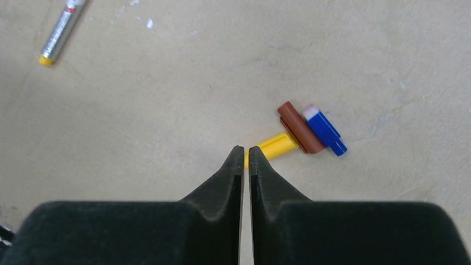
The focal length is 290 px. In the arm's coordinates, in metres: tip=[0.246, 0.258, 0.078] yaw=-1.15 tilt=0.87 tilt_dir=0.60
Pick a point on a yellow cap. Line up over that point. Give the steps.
Yellow cap: pixel (274, 145)
Where the gripper would land: (265, 139)
Offset right in the image ≈ 0.007 m
Offset up in the image ≈ -0.003 m
Image right, in the arm's axes = (cos(yaw), sin(yaw)) = (cos(-1.15), sin(-1.15)) = (0.408, -0.913)
Image up, in the arm's axes = (-sin(yaw), cos(yaw)) = (0.913, 0.408)
Move = offset right × image right + offset up × image up = 0.007 × (0.408, -0.913) + (-0.003) × (0.913, 0.408) = (0.000, -0.008) m
New position = tip + move = (0.246, 0.258) + (0.000, -0.008) = (0.246, 0.250) m
Length of the move = √(0.000² + (-0.008)²) = 0.008 m
Lined up before the move (within 0.02 m)? 0.008 < 0.02, so yes
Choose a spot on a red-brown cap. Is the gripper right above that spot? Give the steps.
Red-brown cap: pixel (297, 127)
Where the gripper would land: (265, 139)
Offset right in the image ≈ 0.024 m
Offset up in the image ≈ 0.010 m
Image right, in the arm's axes = (cos(yaw), sin(yaw)) = (cos(-1.15), sin(-1.15)) = (0.408, -0.913)
Image up, in the arm's axes = (-sin(yaw), cos(yaw)) = (0.913, 0.408)
Move = offset right × image right + offset up × image up = 0.024 × (0.408, -0.913) + 0.010 × (0.913, 0.408) = (0.019, -0.018) m
New position = tip + move = (0.246, 0.258) + (0.019, -0.018) = (0.265, 0.240) m
Length of the move = √(0.019² + (-0.018)²) = 0.026 m
Lined up (within 0.02 m)? 0.026 ≥ 0.02, so no
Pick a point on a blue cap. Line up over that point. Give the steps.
Blue cap: pixel (324, 130)
Where the gripper would land: (265, 139)
Offset right in the image ≈ 0.042 m
Offset up in the image ≈ 0.008 m
Image right, in the arm's axes = (cos(yaw), sin(yaw)) = (cos(-1.15), sin(-1.15)) = (0.408, -0.913)
Image up, in the arm's axes = (-sin(yaw), cos(yaw)) = (0.913, 0.408)
Move = offset right × image right + offset up × image up = 0.042 × (0.408, -0.913) + 0.008 × (0.913, 0.408) = (0.024, -0.035) m
New position = tip + move = (0.246, 0.258) + (0.024, -0.035) = (0.270, 0.223) m
Length of the move = √(0.024² + (-0.035)²) = 0.042 m
Lined up before the move (within 0.02 m)? 0.042 ≥ 0.02, so no
